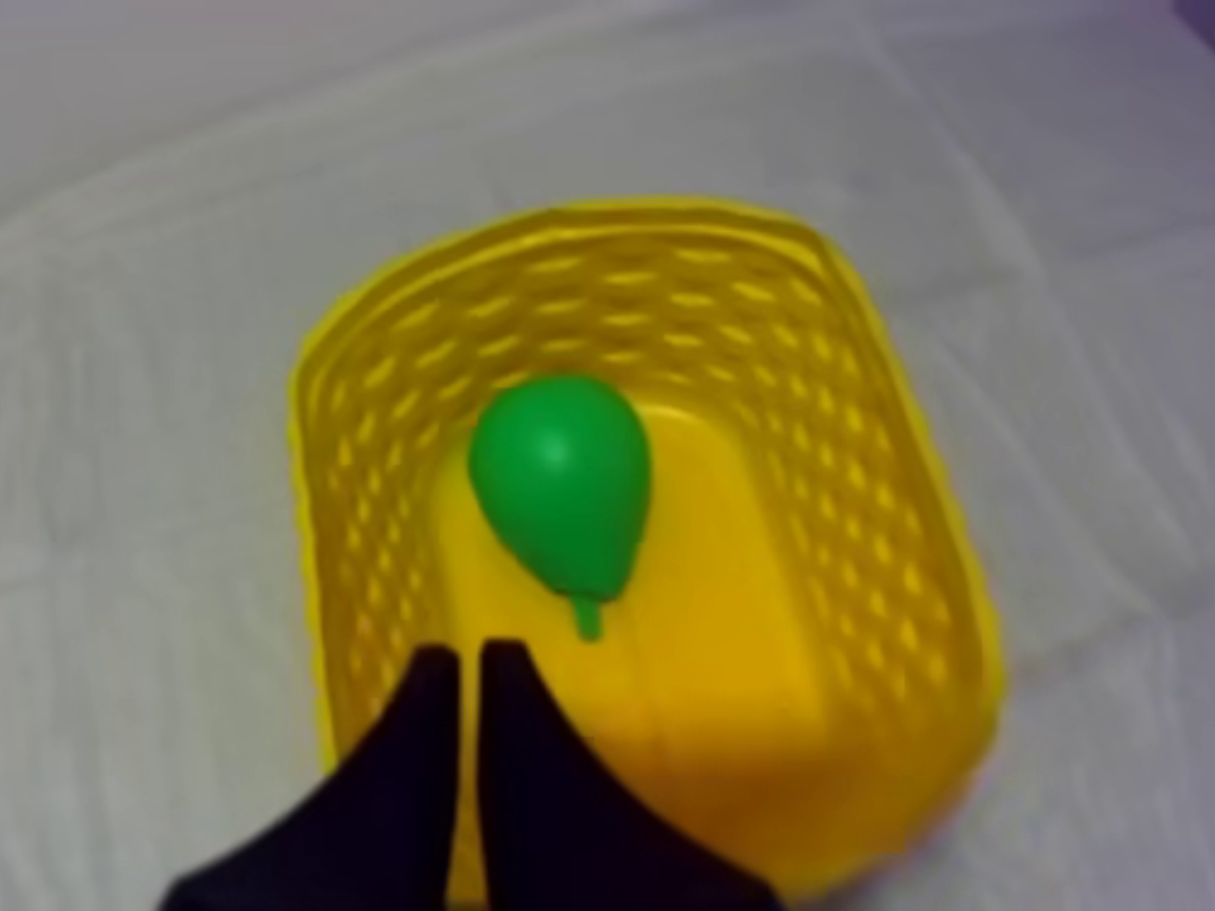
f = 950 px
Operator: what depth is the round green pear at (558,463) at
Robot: 29.9 cm.
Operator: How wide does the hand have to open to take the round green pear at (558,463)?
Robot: 5.8 cm.
